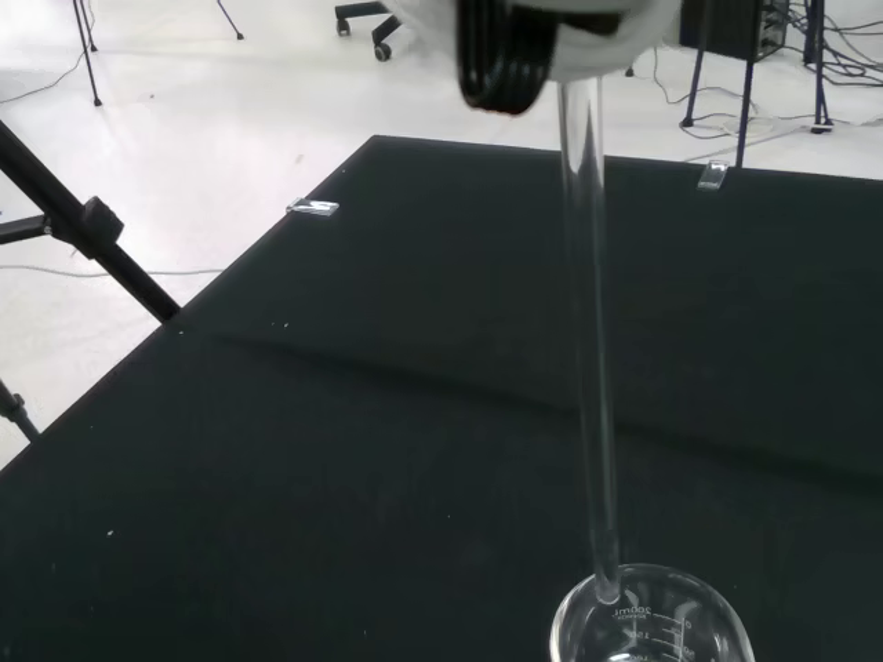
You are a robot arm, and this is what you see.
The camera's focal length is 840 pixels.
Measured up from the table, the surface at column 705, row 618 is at 0.083 m.
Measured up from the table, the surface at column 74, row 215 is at 0.088 m.
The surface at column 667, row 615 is 0.073 m above the table.
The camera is 0.365 m above the table.
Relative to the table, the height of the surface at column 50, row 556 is 0.000 m.
